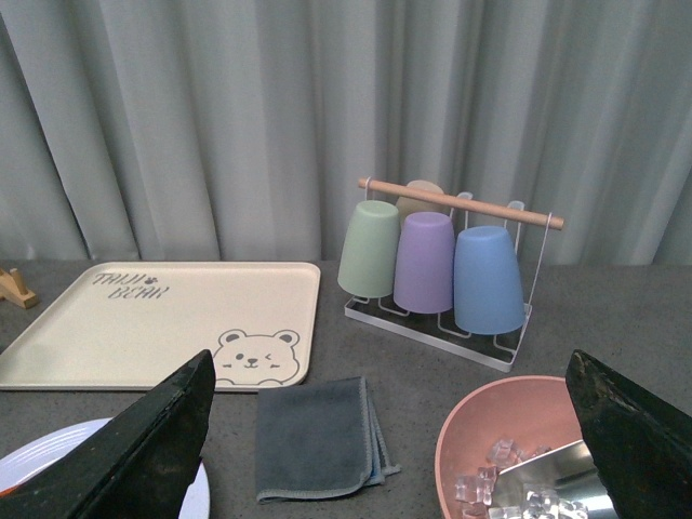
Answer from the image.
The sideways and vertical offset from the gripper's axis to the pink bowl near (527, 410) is 6 inches to the right and 9 inches down.
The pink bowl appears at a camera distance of 15 inches.
